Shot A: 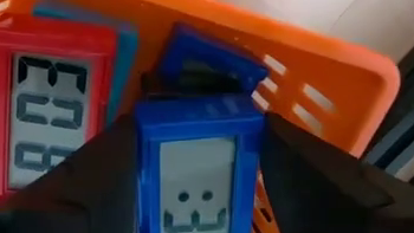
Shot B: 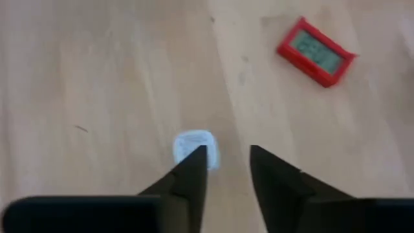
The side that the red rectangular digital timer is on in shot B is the right.
